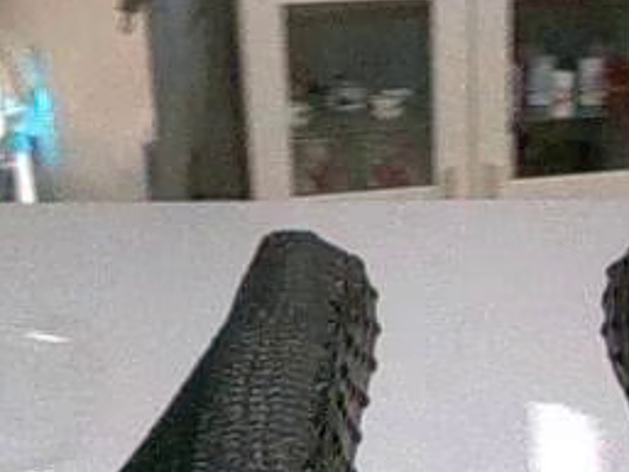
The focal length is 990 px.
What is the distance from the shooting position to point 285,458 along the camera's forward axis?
6.5 centimetres

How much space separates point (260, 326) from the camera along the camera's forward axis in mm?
79

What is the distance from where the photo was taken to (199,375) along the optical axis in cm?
7.5

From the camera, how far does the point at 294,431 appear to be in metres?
0.07
